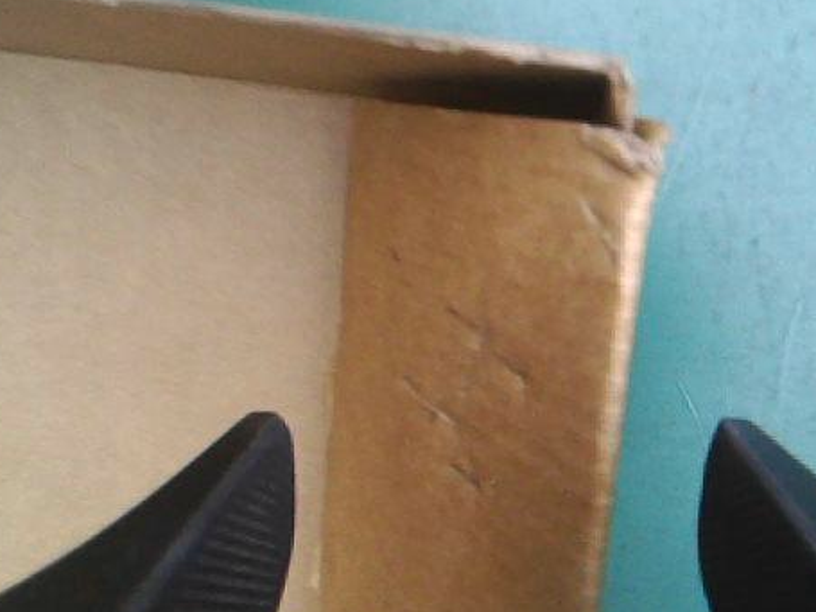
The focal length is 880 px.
Robot, is the box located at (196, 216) under 20 cm from your finger tips?
yep
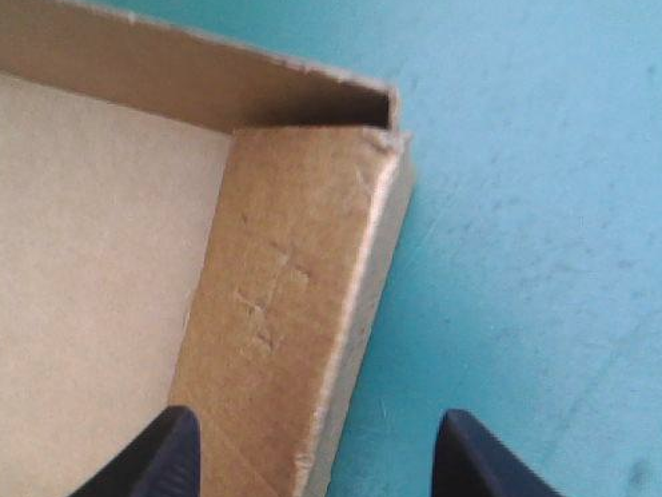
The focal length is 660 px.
Robot, is the box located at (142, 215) under 40 cm from your finger tips?
yep
